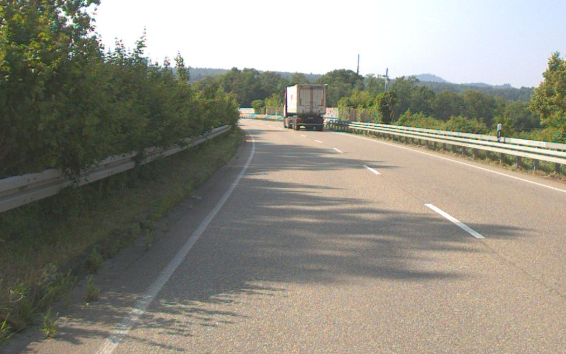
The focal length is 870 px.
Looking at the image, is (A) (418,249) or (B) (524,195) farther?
(B) (524,195)

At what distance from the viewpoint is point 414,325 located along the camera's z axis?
6.51m

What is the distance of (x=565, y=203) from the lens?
1581cm

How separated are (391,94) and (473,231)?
65.1m

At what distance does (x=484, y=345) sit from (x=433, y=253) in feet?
12.6

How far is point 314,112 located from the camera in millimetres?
72804

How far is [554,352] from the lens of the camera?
5.73m

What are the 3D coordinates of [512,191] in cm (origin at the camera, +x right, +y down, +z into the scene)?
(481, 30, 1808)

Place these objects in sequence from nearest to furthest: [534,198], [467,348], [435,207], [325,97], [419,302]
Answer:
[467,348], [419,302], [435,207], [534,198], [325,97]

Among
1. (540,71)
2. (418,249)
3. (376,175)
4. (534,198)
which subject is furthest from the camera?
(540,71)

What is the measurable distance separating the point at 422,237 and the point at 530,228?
1989 mm

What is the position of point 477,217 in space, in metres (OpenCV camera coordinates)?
(3.00, 0.60, 13.32)

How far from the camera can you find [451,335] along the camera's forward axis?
20.3 ft

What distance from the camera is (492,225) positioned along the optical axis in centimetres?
1242

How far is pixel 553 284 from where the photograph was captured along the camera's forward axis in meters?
7.98

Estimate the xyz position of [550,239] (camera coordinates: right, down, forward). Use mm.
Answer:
(3412, 763, 11003)

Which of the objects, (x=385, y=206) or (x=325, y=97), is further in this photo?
(x=325, y=97)

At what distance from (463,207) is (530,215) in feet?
4.56

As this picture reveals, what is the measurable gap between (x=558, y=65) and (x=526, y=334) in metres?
57.1

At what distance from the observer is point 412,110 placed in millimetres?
75338

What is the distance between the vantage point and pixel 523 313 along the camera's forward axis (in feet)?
22.5

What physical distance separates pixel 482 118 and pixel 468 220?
163ft

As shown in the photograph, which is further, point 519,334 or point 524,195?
point 524,195
